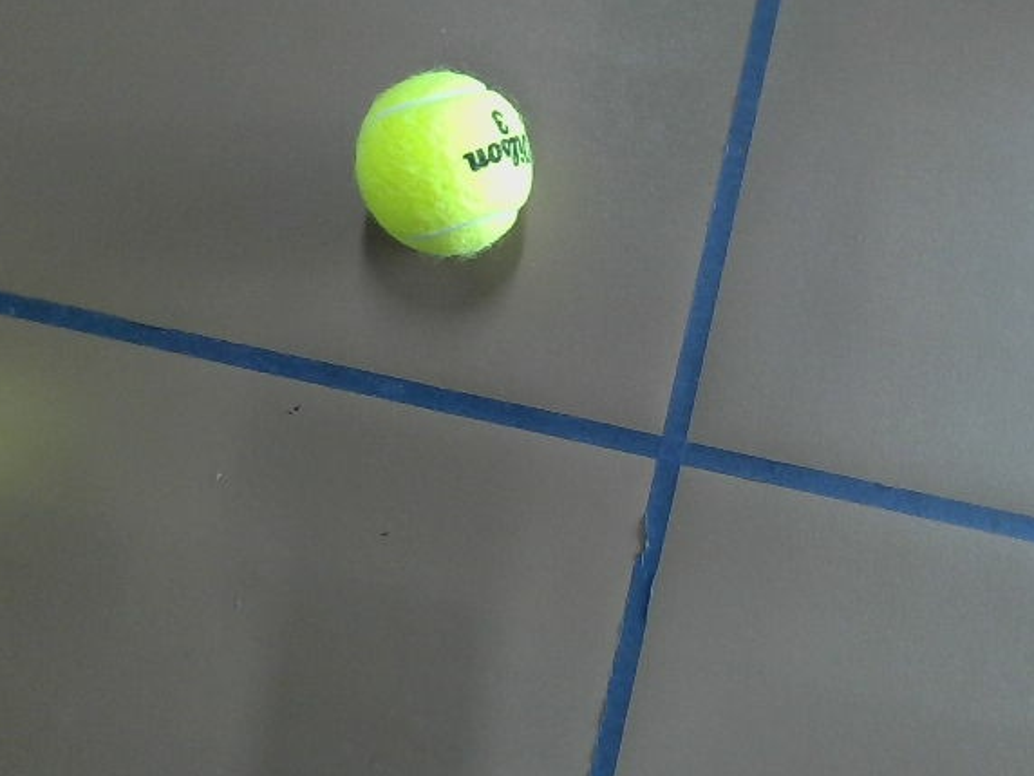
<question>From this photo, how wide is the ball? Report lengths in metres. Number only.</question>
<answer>0.065</answer>
